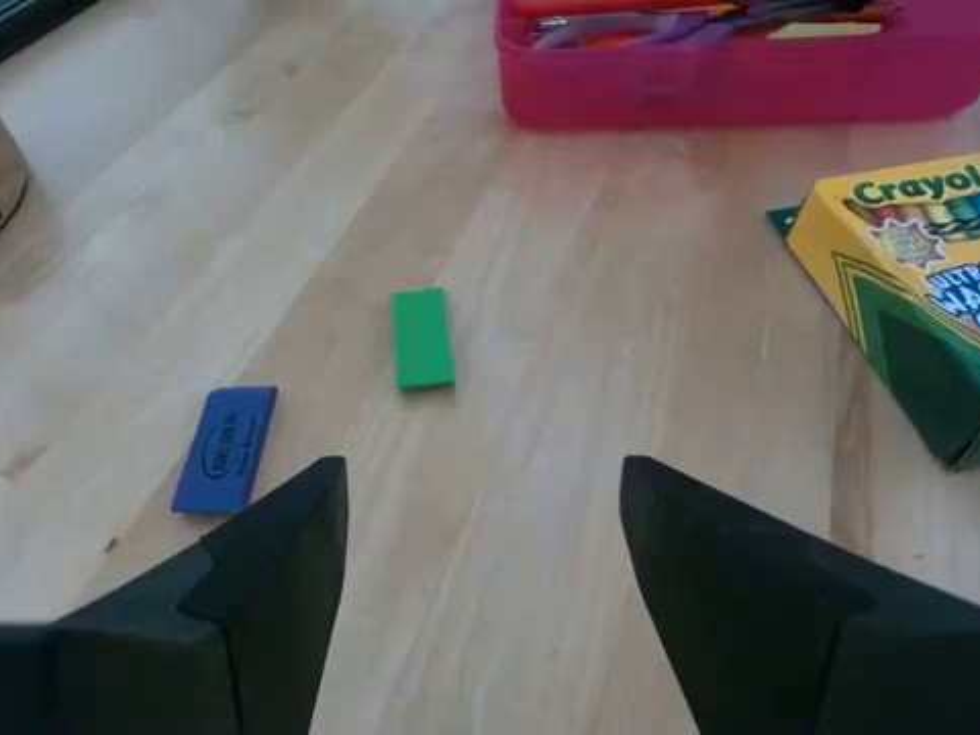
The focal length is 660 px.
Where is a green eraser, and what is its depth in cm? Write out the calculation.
Position in the image: (423, 335)
Edge pixels: (392, 341), (451, 337)
Apparent span = √((451 - 392)² + (341 - 337)²) = 59 px
True span ≈ 2.0 cm
Distance from the camera = focal length × true span / apparent span = 660 × 2.0 / 59 = 22.4 cm
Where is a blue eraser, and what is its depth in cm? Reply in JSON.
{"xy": [225, 448], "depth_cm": 20.3}
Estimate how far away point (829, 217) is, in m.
0.217
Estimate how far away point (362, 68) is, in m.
0.367
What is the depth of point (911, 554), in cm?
16.8
